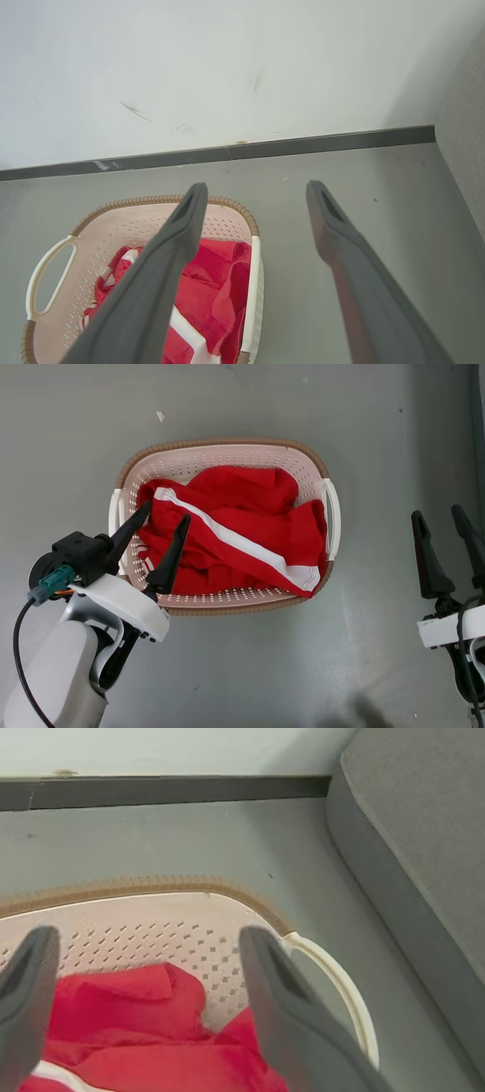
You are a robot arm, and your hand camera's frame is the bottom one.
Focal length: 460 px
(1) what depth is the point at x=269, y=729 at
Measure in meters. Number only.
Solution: 0.555
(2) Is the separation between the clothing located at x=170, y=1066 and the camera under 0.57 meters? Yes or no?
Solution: yes
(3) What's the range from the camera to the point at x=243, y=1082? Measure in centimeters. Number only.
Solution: 33.2
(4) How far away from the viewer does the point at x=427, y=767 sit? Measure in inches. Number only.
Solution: 20.5
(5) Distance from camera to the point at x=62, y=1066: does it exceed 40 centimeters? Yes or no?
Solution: no
